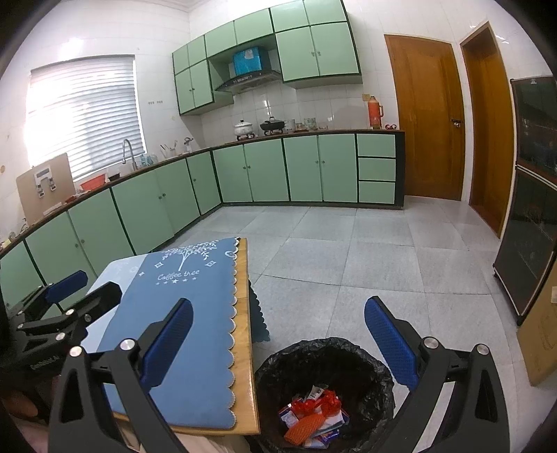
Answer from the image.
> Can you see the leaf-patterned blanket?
no
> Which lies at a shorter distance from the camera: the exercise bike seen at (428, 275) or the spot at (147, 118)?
not in this picture
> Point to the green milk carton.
no green milk carton in view
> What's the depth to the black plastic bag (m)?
0.397
